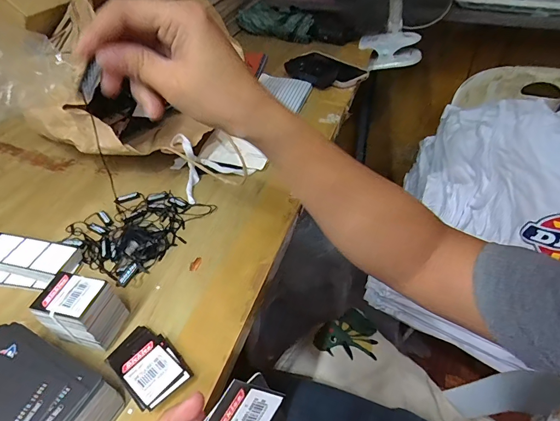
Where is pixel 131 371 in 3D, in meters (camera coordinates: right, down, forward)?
(-0.119, 0.130, 0.285)

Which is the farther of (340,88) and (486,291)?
(340,88)

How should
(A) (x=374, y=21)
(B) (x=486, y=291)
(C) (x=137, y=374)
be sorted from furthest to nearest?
(A) (x=374, y=21) > (C) (x=137, y=374) > (B) (x=486, y=291)

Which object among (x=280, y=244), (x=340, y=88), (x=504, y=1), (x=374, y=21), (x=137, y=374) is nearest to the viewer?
(x=137, y=374)

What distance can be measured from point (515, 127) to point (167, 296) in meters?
0.759

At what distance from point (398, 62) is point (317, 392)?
693 mm

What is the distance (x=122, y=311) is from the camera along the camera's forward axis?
1.050ft

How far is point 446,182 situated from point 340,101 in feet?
0.821

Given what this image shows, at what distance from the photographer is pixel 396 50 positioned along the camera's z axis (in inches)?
31.60

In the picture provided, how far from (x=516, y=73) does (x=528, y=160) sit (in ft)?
0.856

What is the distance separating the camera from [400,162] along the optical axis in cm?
126.0

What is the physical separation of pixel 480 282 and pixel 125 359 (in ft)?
0.937

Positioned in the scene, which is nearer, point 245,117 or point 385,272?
point 245,117

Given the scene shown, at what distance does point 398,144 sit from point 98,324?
1.134 metres

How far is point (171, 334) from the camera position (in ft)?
1.054

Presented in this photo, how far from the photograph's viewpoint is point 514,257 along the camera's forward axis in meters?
0.265

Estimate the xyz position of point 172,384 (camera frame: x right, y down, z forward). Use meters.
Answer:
(-0.085, 0.137, 0.280)

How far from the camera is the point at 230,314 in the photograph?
33.5 cm

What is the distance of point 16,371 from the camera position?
263 millimetres

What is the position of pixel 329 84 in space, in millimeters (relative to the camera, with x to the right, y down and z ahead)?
(92, -233, 659)

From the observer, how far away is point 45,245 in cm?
38.1

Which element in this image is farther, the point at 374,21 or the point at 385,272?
the point at 374,21

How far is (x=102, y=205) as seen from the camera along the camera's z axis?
447 mm
